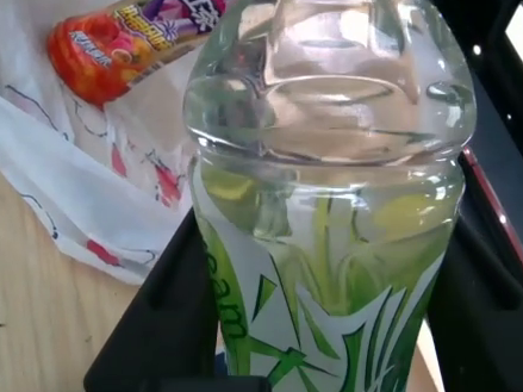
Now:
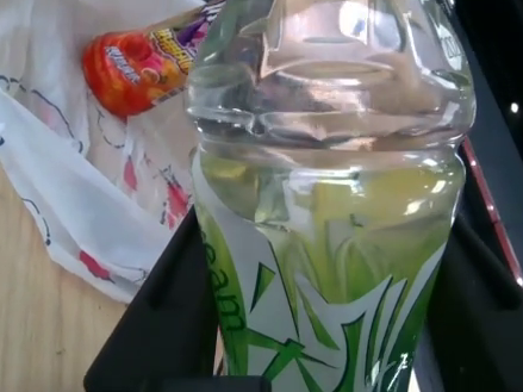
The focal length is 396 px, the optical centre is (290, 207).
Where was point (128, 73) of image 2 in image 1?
[98, 57]
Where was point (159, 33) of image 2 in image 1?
[123, 11]
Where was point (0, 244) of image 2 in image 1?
[9, 243]
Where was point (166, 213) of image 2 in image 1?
[159, 196]
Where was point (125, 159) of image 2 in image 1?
[110, 146]
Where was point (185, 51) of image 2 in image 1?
[153, 26]
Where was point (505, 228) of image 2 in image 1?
[483, 169]
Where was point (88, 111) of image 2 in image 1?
[65, 102]
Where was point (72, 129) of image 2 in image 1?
[53, 121]
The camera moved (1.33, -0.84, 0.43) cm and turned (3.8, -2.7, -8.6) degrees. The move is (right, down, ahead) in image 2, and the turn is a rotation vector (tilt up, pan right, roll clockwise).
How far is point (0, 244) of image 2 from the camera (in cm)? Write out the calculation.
Match in image 1: (9, 243)
Lens distortion: small
With the camera's turn undone = (9, 243) rotated by (-3.8, 2.7, 8.6) degrees = (31, 228)
Disparity in x = 31 - 0 = 31 px
Pixels from centre = 31 - 290 = -259 px
Depth = (focal length · move right - pixels from centre · move ahead) / disparity = (396 · 1.33 - (-259) · 0.43) / 31 = (526.68 - (-111.37)) / 31 = 638.05 / 31 = 20.6 cm
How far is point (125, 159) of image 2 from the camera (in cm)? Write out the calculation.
Match in image 1: (110, 146)
Lens distortion: small
With the camera's turn undone = (110, 146) rotated by (-3.8, 2.7, 8.6) degrees = (142, 149)
Disparity in x = 142 - 125 = 17 px
Pixels from centre = 142 - 290 = -148 px
Depth = (focal length · move right - pixels from centre · move ahead) / disparity = (396 · 1.33 - (-148) · 0.43) / 17 = (526.68 - (-63.64)) / 17 = 590.32 / 17 = 34.7 cm
